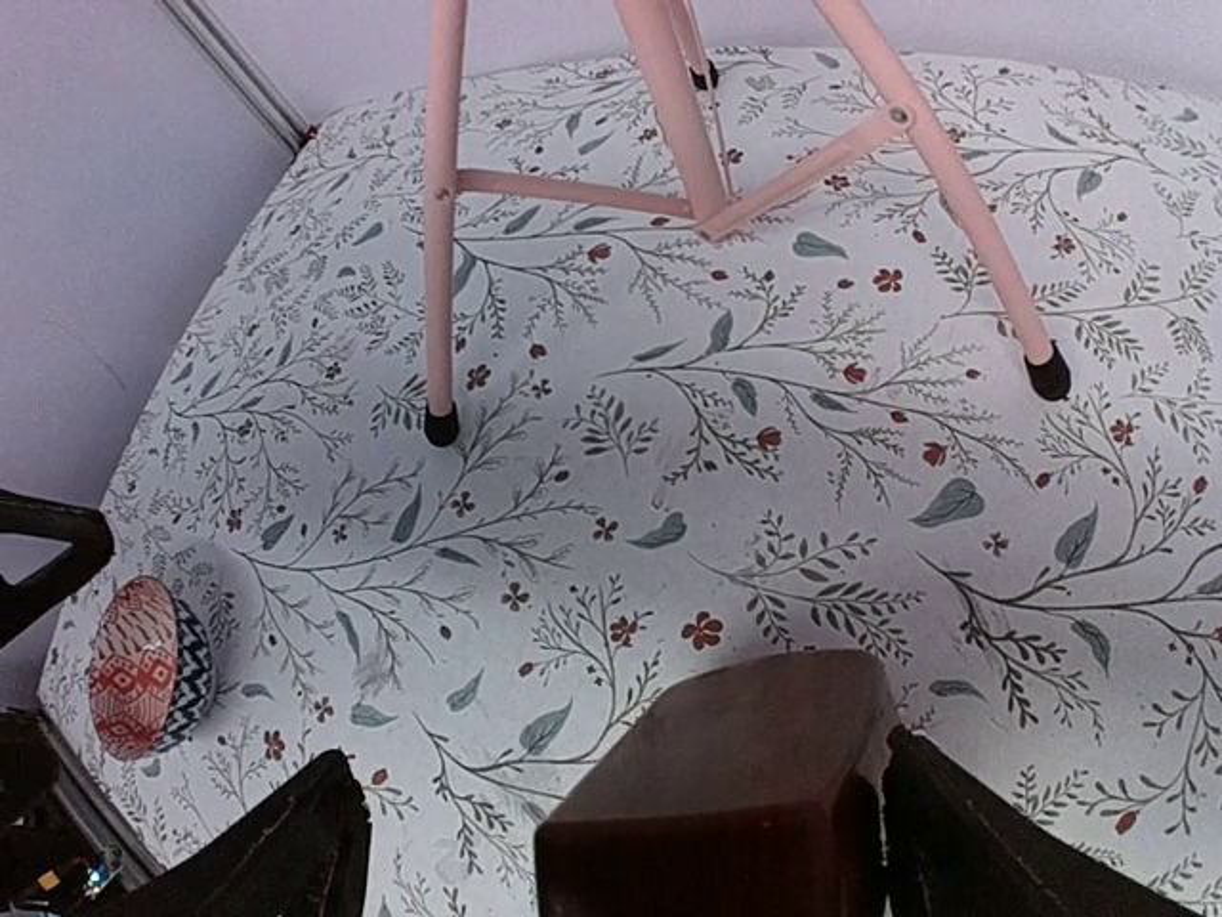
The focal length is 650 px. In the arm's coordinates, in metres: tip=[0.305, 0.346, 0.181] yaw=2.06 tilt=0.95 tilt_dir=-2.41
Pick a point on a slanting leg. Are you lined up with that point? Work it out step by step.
Slanting leg: pixel (447, 39)
Where the gripper would land if it went straight down: (761, 766)
Offset right in the image ≈ -0.049 m
Offset up in the image ≈ 0.219 m
Image right, in the arm's axes = (cos(yaw), sin(yaw)) = (cos(2.06), sin(2.06)) = (-0.470, 0.883)
Image up, in the arm's axes = (-sin(yaw), cos(yaw)) = (-0.883, -0.470)
Move = offset right × image right + offset up × image up = -0.049 × (-0.470, 0.883) + 0.219 × (-0.883, -0.470) = (-0.170, -0.146) m
Target = tip + move = (0.305, 0.346) + (-0.170, -0.146) = (0.135, 0.200) m
Distance to move = √((-0.170)² + (-0.146)²) = 0.224 m
Lined up (within 0.02 m)? 0.224 ≥ 0.02, so no
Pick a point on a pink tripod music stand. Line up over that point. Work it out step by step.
Pink tripod music stand: pixel (663, 33)
Where the gripper would land if it went straight down: (761, 766)
Offset right in the image ≈ 0.019 m (measured in the arm's xy plane; from this camera angle, the point appears left of the landing spot)
Offset up in the image ≈ 0.246 m
Image right, in the arm's axes = (cos(yaw), sin(yaw)) = (cos(2.06), sin(2.06)) = (-0.470, 0.883)
Image up, in the arm's axes = (-sin(yaw), cos(yaw)) = (-0.883, -0.470)
Move = offset right × image right + offset up × image up = 0.019 × (-0.470, 0.883) + 0.246 × (-0.883, -0.470) = (-0.226, -0.099) m
Target = tip + move = (0.305, 0.346) + (-0.226, -0.099) = (0.079, 0.247) m
Distance to move = √((-0.226)² + (-0.099)²) = 0.247 m
Lined up before moving (within 0.02 m)? 0.247 ≥ 0.02, so no
